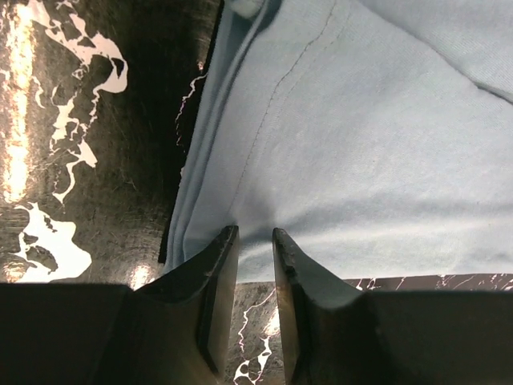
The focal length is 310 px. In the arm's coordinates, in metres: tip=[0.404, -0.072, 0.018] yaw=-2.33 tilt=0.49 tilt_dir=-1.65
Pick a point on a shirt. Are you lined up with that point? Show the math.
Shirt: pixel (360, 143)
Going straight down, the gripper lands at: (247, 226)
Error right in the picture ~ 0.059 m
Error up in the picture ~ 0.035 m
Picture right, in the arm's axes = (cos(yaw), sin(yaw)) = (cos(-2.33), sin(-2.33)) = (-0.688, -0.725)
Picture up, in the arm's axes = (-sin(yaw), cos(yaw)) = (0.725, -0.688)
Move = error right * picture right + error up * picture up = 0.059 * (-0.688, -0.725) + 0.035 * (0.725, -0.688) = (-0.015, -0.067) m
Goal = tip + move = (0.404, -0.072) + (-0.015, -0.067) = (0.389, -0.139) m
Length of the move = sqrt((-0.015)**2 + (-0.067)**2) = 0.069 m
Lined up (within 0.02 m)? 0.069 >= 0.02, so no
